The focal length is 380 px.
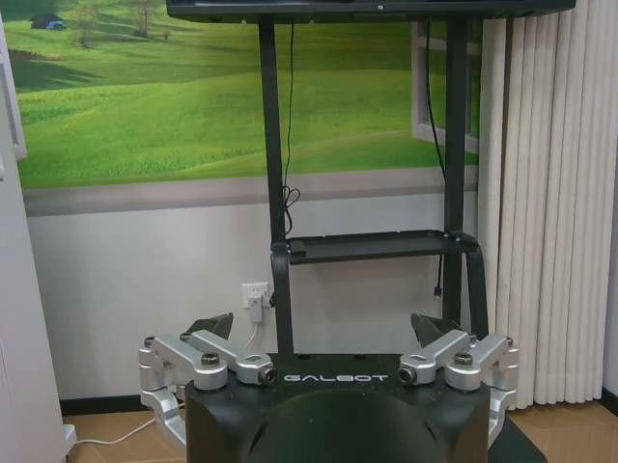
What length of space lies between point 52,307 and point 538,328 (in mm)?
1520

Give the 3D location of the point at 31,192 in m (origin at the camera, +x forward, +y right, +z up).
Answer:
(1.130, -0.822, 0.124)

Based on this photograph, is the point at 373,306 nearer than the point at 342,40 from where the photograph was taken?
No

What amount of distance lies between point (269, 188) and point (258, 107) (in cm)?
27.0

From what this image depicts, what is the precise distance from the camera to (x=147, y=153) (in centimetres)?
113.1

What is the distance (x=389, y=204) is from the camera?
3.917 ft

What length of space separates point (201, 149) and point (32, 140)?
492 mm

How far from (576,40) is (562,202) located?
42.9 cm

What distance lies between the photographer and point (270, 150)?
1.013 m

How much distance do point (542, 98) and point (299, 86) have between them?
67.1cm

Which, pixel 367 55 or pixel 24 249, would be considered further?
pixel 367 55

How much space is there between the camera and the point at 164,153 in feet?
3.718

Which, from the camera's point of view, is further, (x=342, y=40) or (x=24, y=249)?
(x=342, y=40)

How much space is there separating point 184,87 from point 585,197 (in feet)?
3.920

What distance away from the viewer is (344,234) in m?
1.144

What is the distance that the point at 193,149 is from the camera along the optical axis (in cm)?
113.5

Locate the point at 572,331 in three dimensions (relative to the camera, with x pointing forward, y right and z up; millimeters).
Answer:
(1134, 811, -297)

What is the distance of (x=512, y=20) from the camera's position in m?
0.998

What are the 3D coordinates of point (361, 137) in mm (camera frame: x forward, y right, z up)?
(1150, 174, 293)

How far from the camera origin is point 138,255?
1186mm

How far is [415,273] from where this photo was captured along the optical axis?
1.238 m
